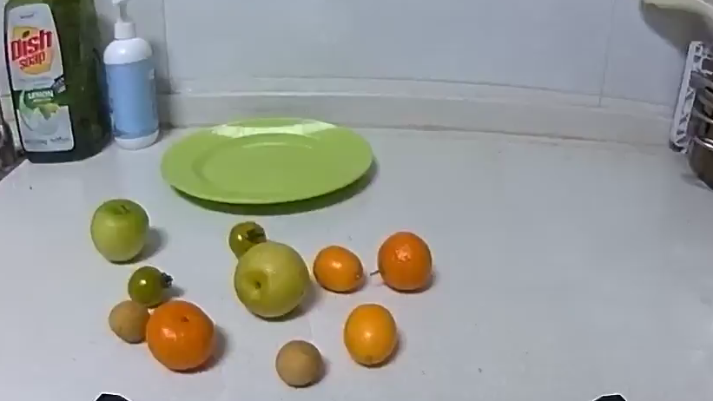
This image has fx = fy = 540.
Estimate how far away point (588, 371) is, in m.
0.32
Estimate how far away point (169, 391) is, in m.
0.29
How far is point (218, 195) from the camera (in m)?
0.48
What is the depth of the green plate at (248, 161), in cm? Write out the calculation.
Actual span ≈ 22.1 cm
Opposite edges: (161, 161), (372, 161)
Apparent span = 372 - 161 = 211 px
Depth = focal length · actual span / apparent span = 540 · 22.1 / 211 = 56.6 cm
